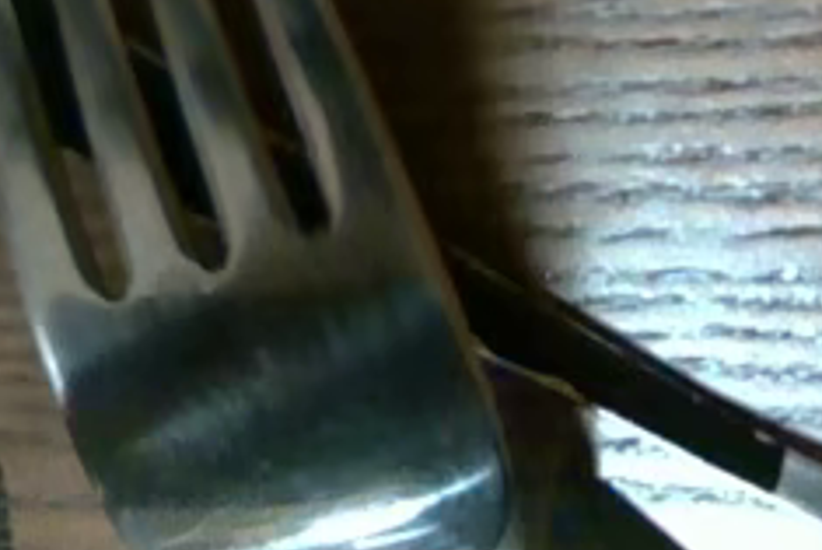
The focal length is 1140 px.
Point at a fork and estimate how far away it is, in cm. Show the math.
Pixel: (267, 383)
Edge pixels: (37, 328), (406, 186)
Size in pixels = √((406 − 37)² + (328 − 186)²) = 395 px
Physical size ≈ 2.7 cm
Depth = focal length × physical size / size in pixels = 1140 × 2.7 / 395 = 7.8 cm
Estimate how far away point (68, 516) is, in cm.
9.6
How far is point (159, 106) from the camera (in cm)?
7.8
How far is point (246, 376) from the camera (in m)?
0.08
